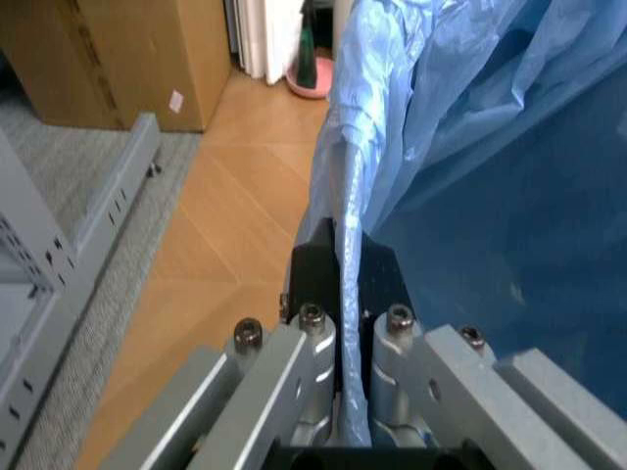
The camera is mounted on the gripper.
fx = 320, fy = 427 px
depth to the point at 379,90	10.8 cm
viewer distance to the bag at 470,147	18.4 cm
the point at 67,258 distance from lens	55.6 cm
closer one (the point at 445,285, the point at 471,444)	the point at 471,444
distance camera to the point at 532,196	19.6 cm
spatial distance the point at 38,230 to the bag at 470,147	60.9 cm
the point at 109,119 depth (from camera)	95.1 cm
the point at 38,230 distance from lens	49.5 cm
